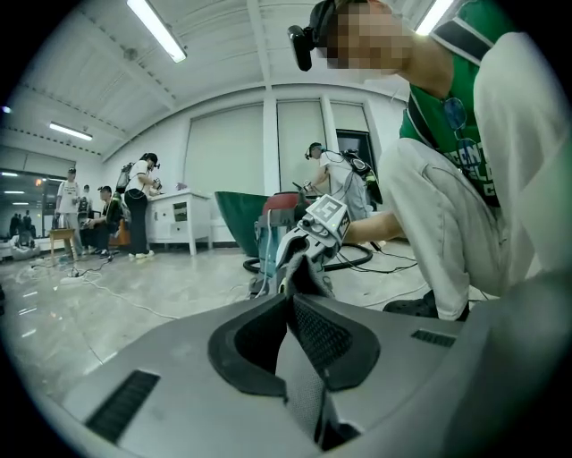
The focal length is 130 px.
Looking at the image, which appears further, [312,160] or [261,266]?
[312,160]

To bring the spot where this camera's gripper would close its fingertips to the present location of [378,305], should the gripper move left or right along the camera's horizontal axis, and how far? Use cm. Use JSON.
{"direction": "right", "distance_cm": 32.7}

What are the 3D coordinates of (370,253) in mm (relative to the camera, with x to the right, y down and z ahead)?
(671, 215, 1021)

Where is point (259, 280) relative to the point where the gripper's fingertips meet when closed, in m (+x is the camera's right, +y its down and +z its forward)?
(-0.130, 0.158, 0.406)

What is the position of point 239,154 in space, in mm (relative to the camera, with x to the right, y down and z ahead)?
(-805, -1189, 1951)

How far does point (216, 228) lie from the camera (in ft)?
6.108

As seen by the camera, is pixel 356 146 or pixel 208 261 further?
pixel 356 146

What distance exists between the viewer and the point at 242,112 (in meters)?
1.907

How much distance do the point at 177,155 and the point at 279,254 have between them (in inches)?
110.24

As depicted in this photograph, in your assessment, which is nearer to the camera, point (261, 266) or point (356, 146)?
point (261, 266)

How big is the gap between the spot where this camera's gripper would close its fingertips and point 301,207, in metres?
0.377

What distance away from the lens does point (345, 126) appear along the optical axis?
1.886 m

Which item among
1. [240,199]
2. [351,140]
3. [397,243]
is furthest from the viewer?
[351,140]

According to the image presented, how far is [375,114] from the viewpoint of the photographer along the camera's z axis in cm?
165.9

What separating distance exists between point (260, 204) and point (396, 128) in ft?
8.661

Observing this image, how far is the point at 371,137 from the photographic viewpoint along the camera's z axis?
1.857 m

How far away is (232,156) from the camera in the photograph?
1954mm

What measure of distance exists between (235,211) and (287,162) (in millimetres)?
1277

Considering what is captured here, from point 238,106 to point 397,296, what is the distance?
319.9 centimetres

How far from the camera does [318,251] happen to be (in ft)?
0.873

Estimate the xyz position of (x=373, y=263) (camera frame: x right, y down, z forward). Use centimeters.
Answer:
(60.4, 25.9, 87.6)

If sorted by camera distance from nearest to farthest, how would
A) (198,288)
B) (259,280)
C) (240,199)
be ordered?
1. (259,280)
2. (198,288)
3. (240,199)

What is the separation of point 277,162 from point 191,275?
173.0cm

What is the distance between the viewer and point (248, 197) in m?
1.103

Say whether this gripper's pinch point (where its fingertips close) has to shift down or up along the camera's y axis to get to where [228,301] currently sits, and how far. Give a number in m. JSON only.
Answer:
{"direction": "down", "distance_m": 0.261}

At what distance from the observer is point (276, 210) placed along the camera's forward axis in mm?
517

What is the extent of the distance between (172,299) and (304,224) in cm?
68.7
